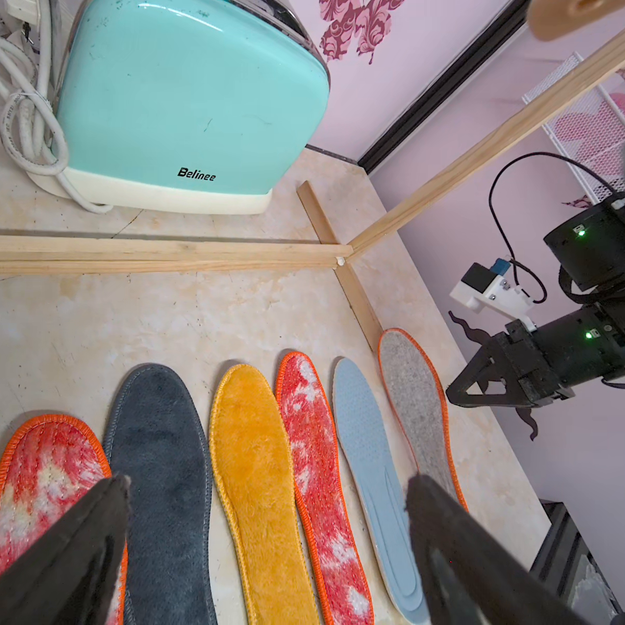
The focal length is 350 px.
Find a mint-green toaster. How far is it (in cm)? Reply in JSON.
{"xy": [196, 87], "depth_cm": 27.3}
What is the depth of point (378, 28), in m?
0.574
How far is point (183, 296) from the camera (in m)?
0.352
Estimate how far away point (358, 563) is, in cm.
32.4
